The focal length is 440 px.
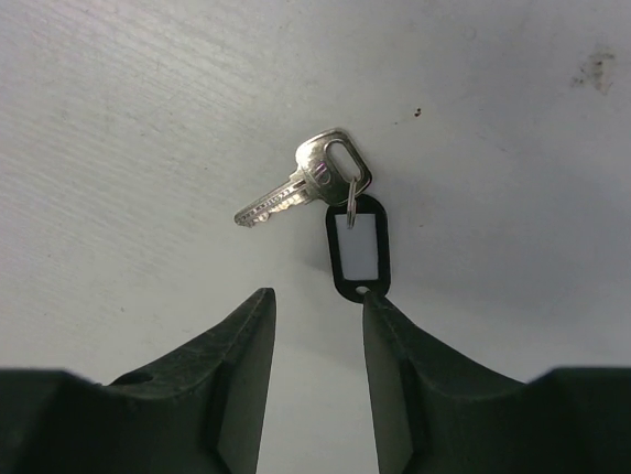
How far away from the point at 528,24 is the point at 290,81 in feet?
0.225

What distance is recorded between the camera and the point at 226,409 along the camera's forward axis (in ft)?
0.243

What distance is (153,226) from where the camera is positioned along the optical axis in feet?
0.551

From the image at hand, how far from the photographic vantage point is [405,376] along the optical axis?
0.245 feet

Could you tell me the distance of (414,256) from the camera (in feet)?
0.537

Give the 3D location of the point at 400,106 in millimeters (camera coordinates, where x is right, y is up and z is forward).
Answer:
(26, 40, 133)

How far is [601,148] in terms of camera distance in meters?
0.134

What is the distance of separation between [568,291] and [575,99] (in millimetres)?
77

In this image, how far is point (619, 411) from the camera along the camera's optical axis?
0.099 feet

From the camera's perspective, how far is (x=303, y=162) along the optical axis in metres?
0.146

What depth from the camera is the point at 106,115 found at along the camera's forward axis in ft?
0.474

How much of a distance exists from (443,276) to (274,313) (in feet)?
0.222

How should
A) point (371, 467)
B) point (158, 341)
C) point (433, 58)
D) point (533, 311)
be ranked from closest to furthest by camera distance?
1. point (433, 58)
2. point (533, 311)
3. point (158, 341)
4. point (371, 467)

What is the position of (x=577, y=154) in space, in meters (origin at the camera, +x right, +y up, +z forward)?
(0.084, 0.026, 0.136)

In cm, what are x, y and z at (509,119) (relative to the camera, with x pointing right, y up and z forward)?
(6.0, 3.6, 13.2)

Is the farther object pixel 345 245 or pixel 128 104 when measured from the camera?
pixel 345 245

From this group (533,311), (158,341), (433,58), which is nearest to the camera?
(433,58)

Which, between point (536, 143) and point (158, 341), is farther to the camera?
point (158, 341)

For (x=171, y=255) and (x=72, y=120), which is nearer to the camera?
(x=72, y=120)

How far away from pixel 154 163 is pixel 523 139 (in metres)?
0.123

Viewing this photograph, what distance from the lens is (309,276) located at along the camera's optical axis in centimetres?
17.4

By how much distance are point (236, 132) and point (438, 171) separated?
0.223 feet

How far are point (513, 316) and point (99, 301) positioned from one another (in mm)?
179
